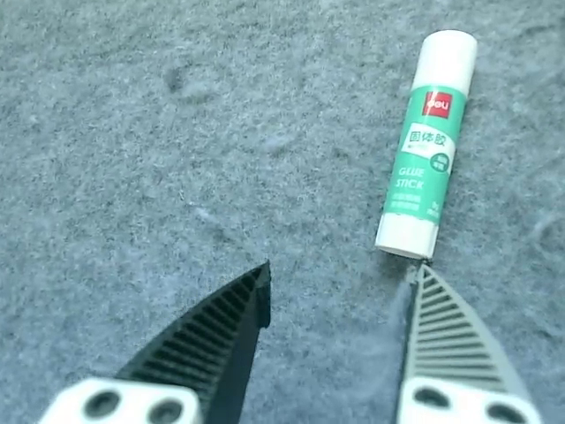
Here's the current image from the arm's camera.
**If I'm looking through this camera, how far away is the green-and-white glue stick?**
Around 137 mm

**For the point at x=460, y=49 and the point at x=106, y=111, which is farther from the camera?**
The point at x=106, y=111

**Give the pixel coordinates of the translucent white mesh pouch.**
The camera can't see the translucent white mesh pouch from here.

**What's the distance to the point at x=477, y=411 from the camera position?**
Around 70 mm

